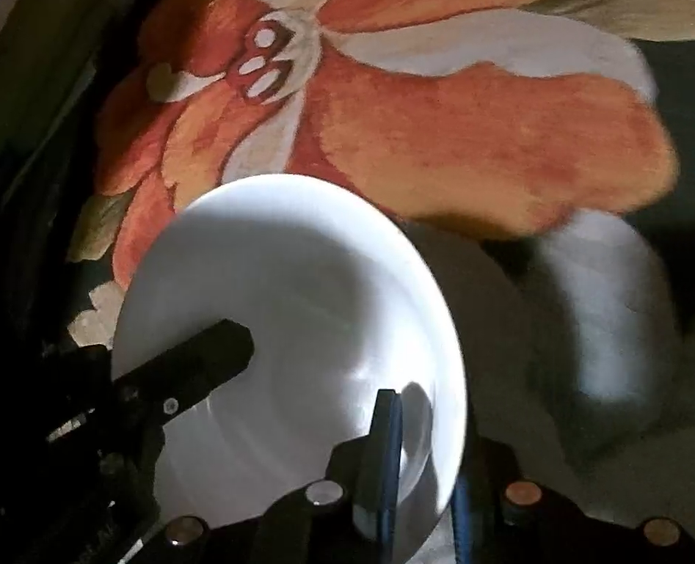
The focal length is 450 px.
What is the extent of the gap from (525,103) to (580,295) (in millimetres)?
80

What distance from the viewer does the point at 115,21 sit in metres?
0.35

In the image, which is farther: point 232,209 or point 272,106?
point 272,106

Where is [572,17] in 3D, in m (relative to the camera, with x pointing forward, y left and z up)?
(0.154, -0.092, 0.118)

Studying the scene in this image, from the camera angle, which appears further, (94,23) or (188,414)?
(94,23)

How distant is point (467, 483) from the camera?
78 mm

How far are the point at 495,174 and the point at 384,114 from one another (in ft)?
0.20

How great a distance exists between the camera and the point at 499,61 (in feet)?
0.55

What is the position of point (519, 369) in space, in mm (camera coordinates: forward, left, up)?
(149, -60, -31)

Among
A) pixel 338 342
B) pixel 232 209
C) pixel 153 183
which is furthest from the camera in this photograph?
pixel 153 183

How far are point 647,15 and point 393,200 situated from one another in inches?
5.57

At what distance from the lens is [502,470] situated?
82 mm

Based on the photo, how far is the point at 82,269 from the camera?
30.4cm

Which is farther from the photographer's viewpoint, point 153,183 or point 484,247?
point 153,183

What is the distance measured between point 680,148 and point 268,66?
0.21 meters

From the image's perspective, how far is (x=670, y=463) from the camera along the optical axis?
0.12 meters

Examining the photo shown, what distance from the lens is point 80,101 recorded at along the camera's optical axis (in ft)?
1.16

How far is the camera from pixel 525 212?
0.16 metres

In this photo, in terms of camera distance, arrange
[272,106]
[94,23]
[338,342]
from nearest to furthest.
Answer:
[338,342] → [272,106] → [94,23]

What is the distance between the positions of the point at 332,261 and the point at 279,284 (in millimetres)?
22

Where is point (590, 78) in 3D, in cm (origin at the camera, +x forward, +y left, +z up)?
(14.8, -9.3, 8.3)

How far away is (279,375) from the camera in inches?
5.94

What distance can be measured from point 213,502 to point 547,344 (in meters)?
0.13
